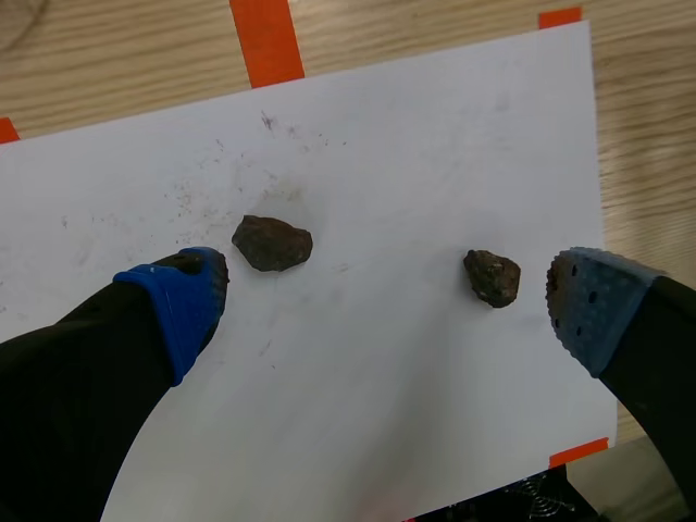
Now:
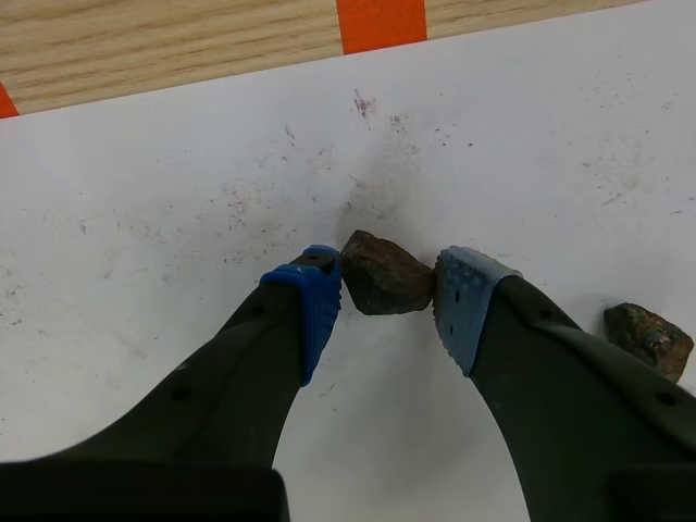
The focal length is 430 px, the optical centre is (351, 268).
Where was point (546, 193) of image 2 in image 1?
[402, 174]
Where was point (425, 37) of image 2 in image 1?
[303, 76]
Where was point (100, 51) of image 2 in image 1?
[83, 94]
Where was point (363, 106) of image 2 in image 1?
[268, 121]
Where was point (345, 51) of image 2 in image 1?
[252, 87]
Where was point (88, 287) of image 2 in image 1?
[66, 272]
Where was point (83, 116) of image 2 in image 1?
[68, 139]
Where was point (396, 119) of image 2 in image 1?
[292, 129]
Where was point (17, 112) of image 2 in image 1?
[19, 138]
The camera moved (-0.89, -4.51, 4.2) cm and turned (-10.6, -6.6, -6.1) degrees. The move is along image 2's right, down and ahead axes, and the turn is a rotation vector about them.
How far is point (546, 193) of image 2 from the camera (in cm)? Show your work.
Match in image 1: (402, 174)
Lens distortion: small
Corrected for the turn = (402, 174) rotated by (10.6, 6.6, 6.1) degrees = (473, 92)
Disparity in y = 92 - 193 = -101 px
Pixels from centre = 92 - 268 = -176 px
Depth = (focal length * move down - pixels from centre * move ahead) / disparity = (430 * (-4.51) - (-176) * 4.2) / (-101) = (-1939.3 - (-739.2)) / (-101) = -1200.1 / (-101) = 11.9 cm
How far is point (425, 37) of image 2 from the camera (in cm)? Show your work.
Match in image 1: (303, 76)
Lens distortion: small
Corrected for the turn = (303, 76) rotated by (10.6, 6.6, 6.1) degrees = (378, -30)
Disparity in y = -30 - 37 = -67 px
Pixels from centre = -30 - 268 = -298 px
Depth = (focal length * move down - pixels from centre * move ahead) / disparity = (430 * (-4.51) - (-298) * 4.2) / (-67) = (-1939.3 - (-1251.6)) / (-67) = -687.7 / (-67) = 10.3 cm
